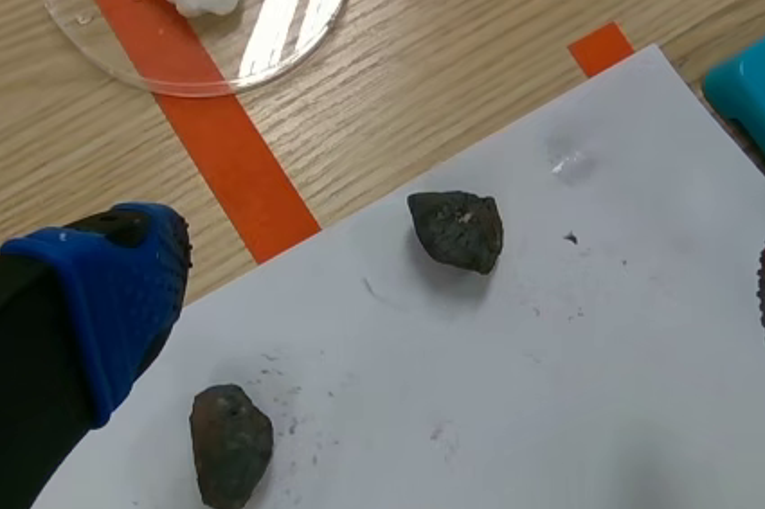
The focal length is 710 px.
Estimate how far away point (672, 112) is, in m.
0.218
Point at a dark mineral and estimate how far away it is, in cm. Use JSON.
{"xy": [231, 430], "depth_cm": 15.9}
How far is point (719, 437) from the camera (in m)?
0.195
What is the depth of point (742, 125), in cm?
21.7
